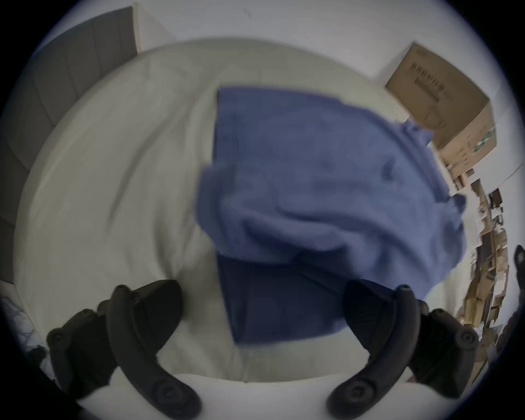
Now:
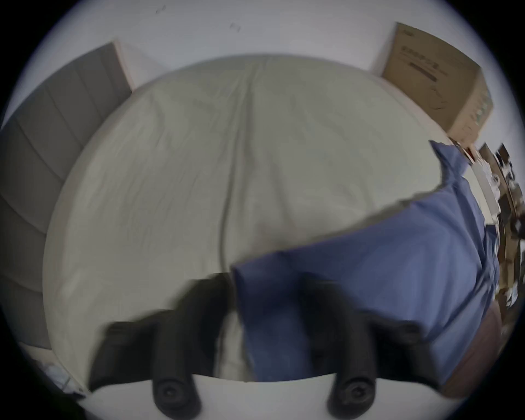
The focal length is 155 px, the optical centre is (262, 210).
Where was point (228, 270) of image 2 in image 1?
moved
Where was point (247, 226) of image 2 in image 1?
[156, 146]
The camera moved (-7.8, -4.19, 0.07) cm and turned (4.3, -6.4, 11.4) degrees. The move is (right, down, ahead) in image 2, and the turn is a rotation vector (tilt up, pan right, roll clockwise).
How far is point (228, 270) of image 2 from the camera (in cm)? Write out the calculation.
Same point in image 1: it moved, so can't triangulate
Estimated depth ≈ 10.9 cm
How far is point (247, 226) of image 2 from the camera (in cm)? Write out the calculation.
Same point in image 1: (156, 146)
Lens distortion: too large to triangulate
Estimated depth ≈ 12.3 cm
